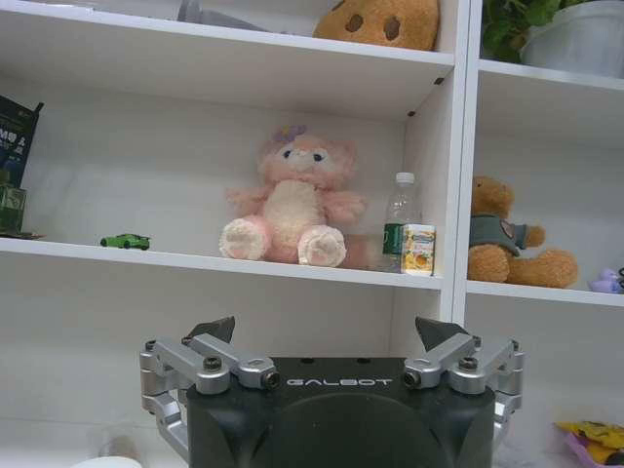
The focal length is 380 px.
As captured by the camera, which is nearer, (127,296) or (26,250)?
(26,250)

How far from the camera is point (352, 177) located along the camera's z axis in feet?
2.411

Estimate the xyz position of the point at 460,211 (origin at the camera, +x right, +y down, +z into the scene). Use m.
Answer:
(0.231, -0.039, 0.577)

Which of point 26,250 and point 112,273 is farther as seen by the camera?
point 112,273

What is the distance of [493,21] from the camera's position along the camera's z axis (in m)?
0.710

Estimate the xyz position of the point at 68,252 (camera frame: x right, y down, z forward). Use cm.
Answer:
(-33.4, 2.1, 52.9)

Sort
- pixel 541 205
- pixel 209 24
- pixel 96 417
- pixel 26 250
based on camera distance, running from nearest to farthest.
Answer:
pixel 26 250 → pixel 209 24 → pixel 96 417 → pixel 541 205

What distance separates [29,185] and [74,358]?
35.9cm

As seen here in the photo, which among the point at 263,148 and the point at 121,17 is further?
the point at 263,148

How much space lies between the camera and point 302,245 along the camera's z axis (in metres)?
0.583

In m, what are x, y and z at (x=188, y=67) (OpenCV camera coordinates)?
(-0.208, -0.294, 0.661)

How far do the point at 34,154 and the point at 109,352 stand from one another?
1.411 feet

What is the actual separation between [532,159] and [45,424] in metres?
1.143

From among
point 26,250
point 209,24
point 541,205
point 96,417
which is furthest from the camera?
point 541,205

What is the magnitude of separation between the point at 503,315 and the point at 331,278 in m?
0.482

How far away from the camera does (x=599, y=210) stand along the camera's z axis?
2.791ft

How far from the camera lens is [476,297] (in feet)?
2.672

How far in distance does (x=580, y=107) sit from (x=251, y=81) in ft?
1.951

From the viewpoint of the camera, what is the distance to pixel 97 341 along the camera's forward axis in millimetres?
756

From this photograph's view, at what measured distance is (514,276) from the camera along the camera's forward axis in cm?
66.3

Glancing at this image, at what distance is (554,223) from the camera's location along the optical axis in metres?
0.841

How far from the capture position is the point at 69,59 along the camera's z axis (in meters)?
0.671

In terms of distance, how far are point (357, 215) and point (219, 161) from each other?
320mm
